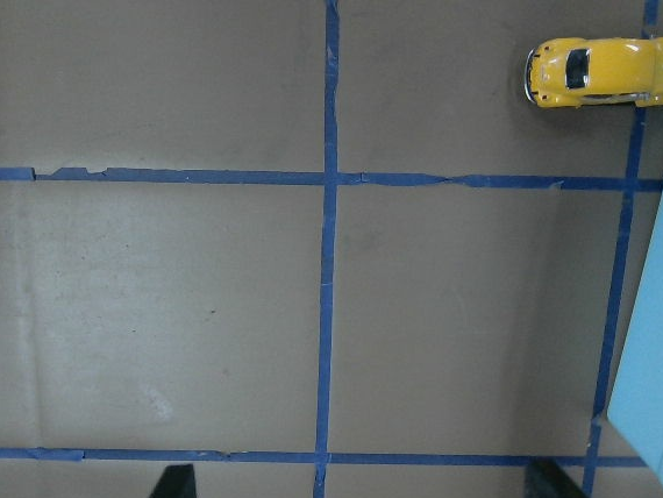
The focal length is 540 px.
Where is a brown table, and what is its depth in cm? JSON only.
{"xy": [164, 303], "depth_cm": 44.4}
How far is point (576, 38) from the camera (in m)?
0.387
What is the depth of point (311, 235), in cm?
43.3
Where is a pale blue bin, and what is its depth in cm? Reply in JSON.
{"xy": [654, 350], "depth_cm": 40.6}
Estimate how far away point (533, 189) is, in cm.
42.6
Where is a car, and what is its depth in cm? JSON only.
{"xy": [599, 72], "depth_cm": 37.3}
